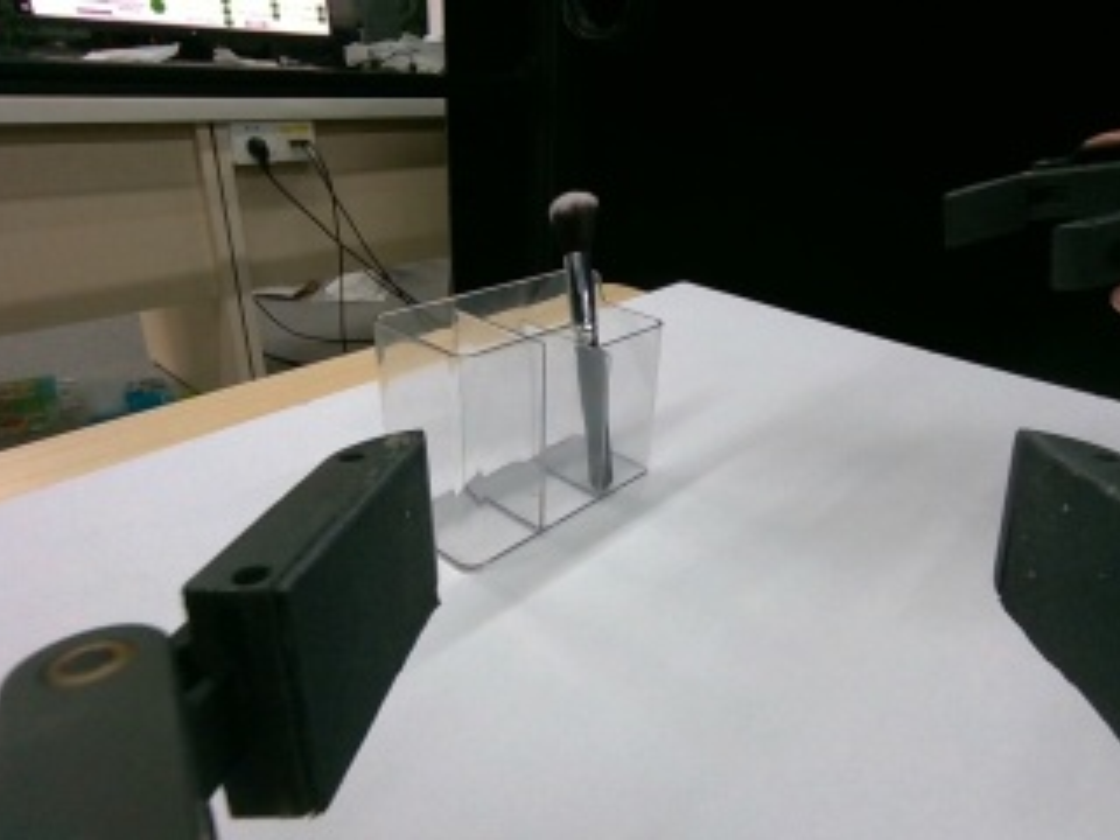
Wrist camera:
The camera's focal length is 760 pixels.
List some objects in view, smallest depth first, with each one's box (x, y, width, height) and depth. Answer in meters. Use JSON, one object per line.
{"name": "clear acrylic organizer", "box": [374, 273, 288, 297], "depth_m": 0.321}
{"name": "makeup brush", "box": [550, 192, 62, 302], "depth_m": 0.374}
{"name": "power outlet", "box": [231, 122, 84, 46], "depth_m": 1.523}

